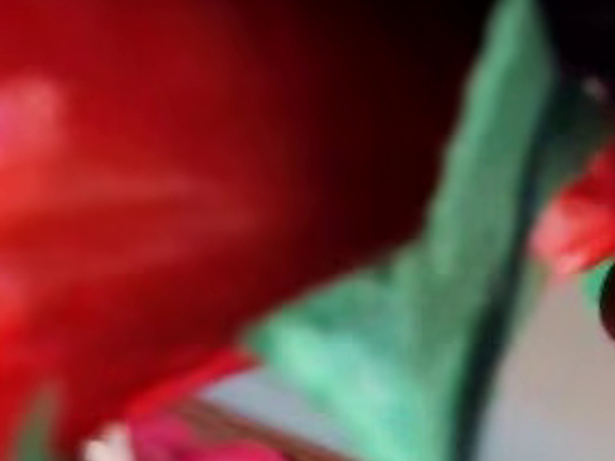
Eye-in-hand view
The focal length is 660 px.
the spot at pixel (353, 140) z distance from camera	77 mm
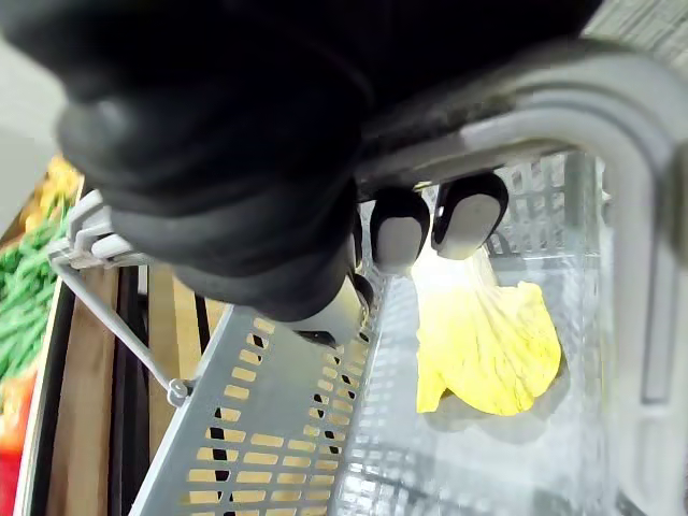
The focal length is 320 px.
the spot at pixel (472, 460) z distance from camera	251 mm
